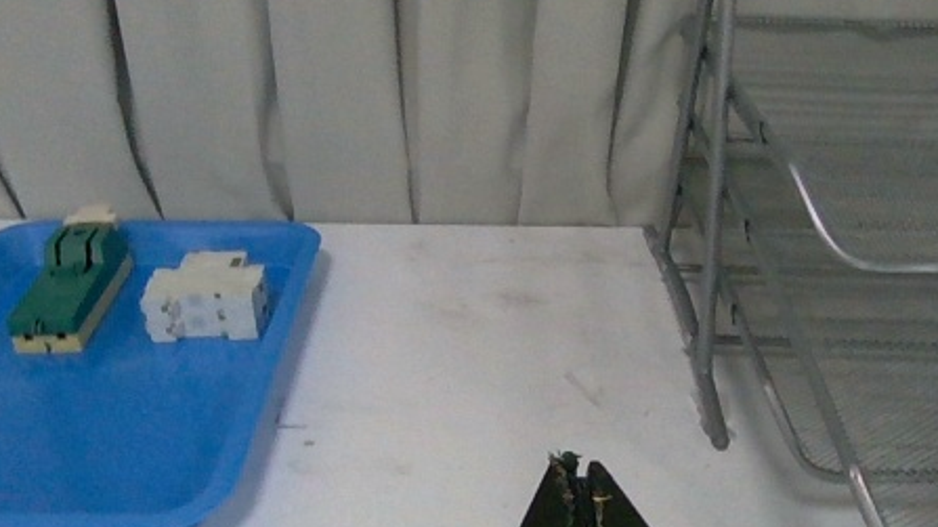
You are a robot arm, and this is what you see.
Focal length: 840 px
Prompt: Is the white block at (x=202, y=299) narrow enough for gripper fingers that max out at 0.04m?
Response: No

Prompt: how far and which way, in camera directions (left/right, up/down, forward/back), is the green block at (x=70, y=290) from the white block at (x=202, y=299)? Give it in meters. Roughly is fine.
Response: 0.10 to the left, then 0.01 up, then 0.02 forward

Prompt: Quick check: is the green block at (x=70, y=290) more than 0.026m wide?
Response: Yes

